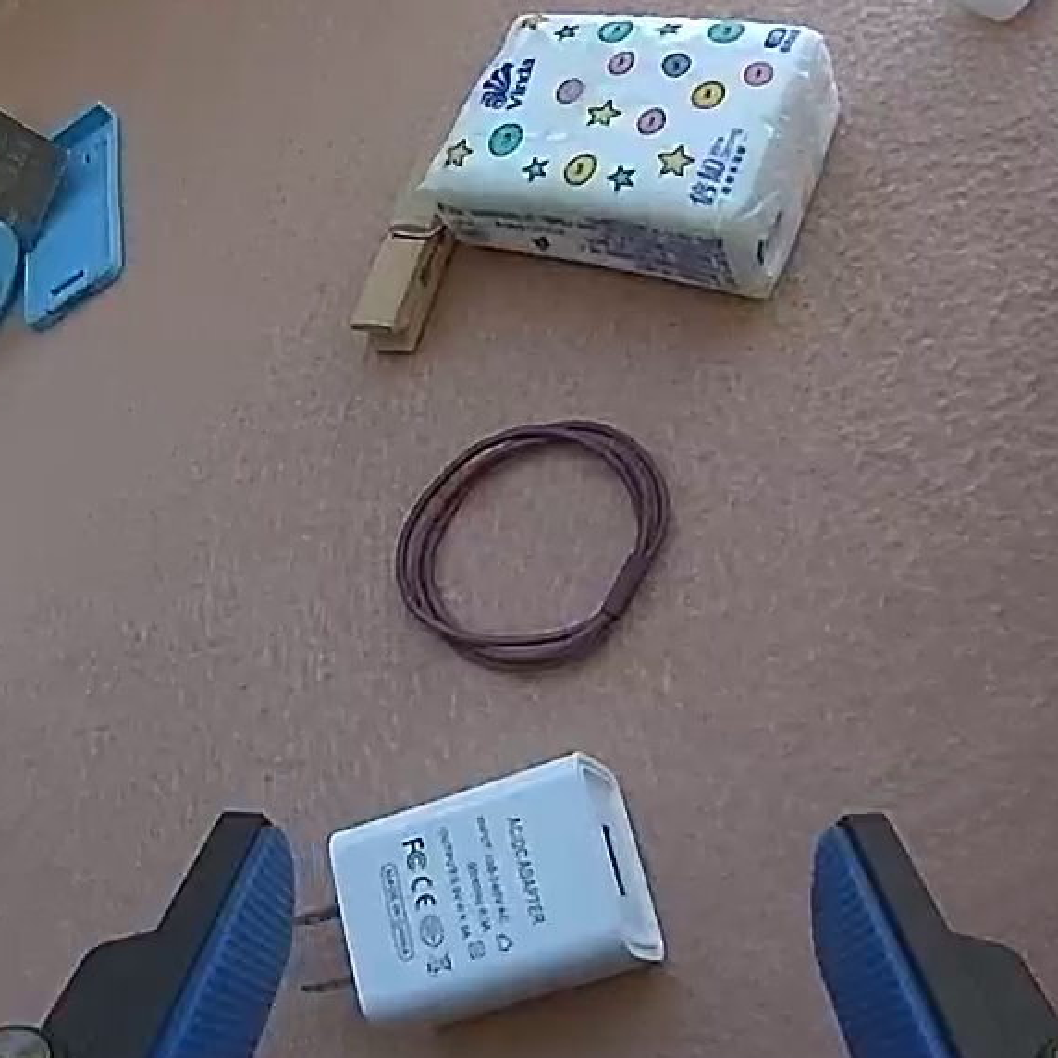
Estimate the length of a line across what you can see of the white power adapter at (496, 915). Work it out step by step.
Actual span ≈ 3.4 cm
Edge pixels: (461, 791), (520, 1000)
Span in pixels = √((520 − 461)² + (1000 − 791)²) = 217 px
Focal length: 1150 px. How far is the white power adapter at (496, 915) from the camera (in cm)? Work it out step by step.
Depth = focal length × actual span / span in pixels = 1150 × 3.4 / 217 = 18.0 cm
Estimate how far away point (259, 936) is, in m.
0.102
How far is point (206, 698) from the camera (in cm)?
23.2
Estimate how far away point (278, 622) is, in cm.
23.2
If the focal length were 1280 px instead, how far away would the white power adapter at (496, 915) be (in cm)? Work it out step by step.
Depth = focal length × actual span / span in pixels = 1280 × 3.4 / 217 = 20.1 cm
